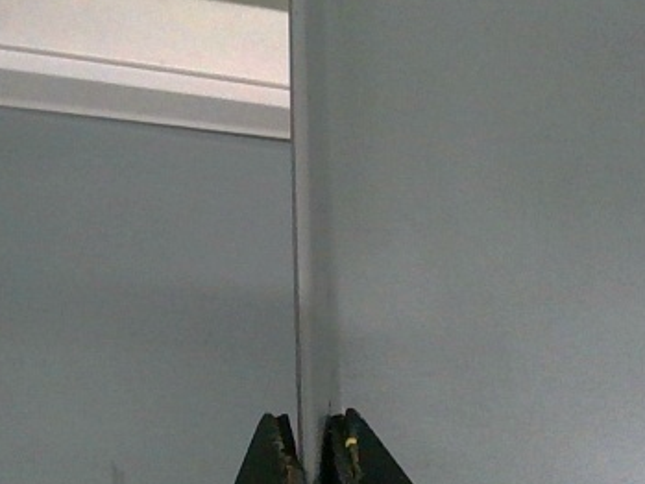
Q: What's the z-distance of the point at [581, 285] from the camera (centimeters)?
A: 12.0 cm
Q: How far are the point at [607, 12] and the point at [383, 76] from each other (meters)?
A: 0.040 m
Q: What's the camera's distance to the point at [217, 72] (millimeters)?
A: 1009 mm
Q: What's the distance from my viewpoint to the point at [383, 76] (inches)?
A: 5.6 in
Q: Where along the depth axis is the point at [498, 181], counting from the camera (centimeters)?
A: 12.8 cm
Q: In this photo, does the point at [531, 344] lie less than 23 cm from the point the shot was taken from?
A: Yes
